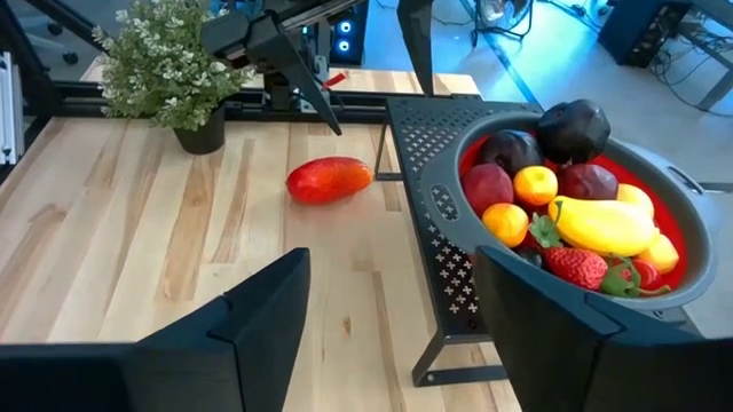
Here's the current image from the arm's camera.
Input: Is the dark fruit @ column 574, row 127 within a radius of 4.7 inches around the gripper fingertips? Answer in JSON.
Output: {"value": false}
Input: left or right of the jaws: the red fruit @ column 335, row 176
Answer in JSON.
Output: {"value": "left"}
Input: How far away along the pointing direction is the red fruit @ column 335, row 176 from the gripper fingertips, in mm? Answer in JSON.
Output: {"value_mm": 391}
